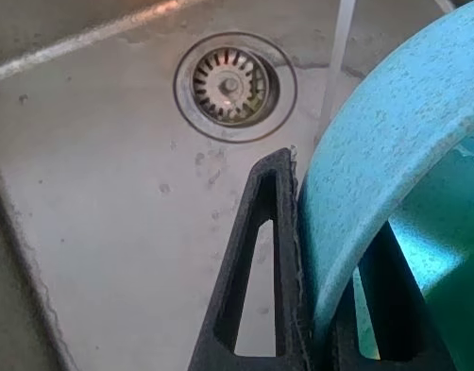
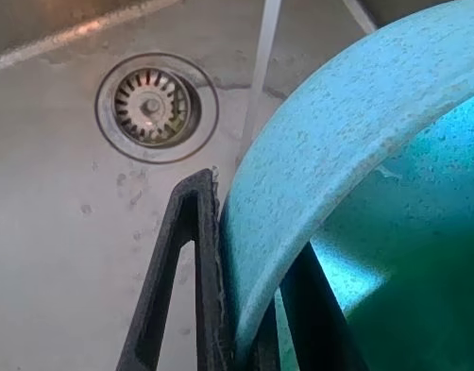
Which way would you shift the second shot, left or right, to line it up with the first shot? right
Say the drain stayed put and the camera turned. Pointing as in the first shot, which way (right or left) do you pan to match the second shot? right
